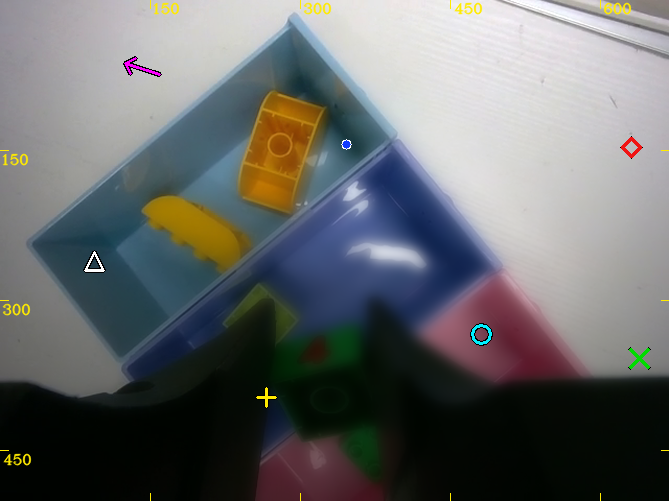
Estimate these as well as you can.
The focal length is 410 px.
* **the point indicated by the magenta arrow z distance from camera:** 26.6 cm
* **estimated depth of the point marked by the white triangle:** 23.0 cm
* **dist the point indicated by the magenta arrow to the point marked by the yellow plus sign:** 25.1 cm
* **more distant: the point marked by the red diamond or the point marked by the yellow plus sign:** the point marked by the red diamond
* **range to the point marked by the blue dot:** 25.3 cm
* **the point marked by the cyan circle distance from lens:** 25.2 cm
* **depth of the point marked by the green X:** 25.2 cm
